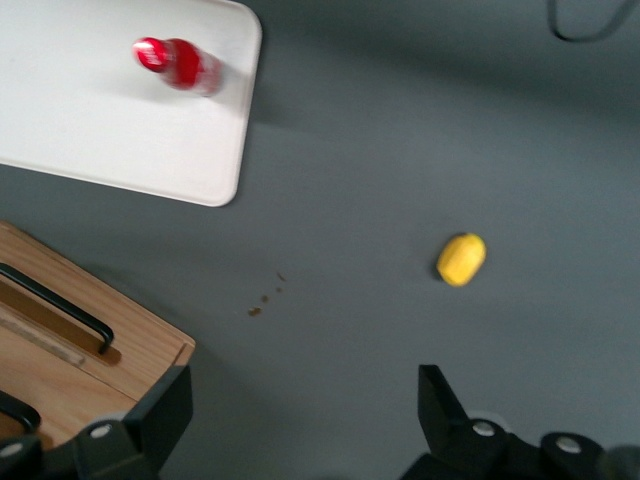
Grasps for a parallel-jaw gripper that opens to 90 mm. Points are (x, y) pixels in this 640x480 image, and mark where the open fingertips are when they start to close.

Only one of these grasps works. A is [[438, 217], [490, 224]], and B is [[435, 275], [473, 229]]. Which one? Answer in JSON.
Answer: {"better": "B", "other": "misses"}

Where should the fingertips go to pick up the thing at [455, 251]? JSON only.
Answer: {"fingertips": [[433, 272], [483, 240]]}

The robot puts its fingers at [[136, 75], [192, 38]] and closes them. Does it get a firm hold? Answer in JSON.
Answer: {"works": true}

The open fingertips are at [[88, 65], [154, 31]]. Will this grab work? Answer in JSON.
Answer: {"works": false, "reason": "slips"}

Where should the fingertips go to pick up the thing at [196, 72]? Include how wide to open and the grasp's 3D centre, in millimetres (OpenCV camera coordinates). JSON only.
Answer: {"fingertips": [[134, 78], [195, 39]], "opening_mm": 73, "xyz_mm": [-158, -180, 379]}

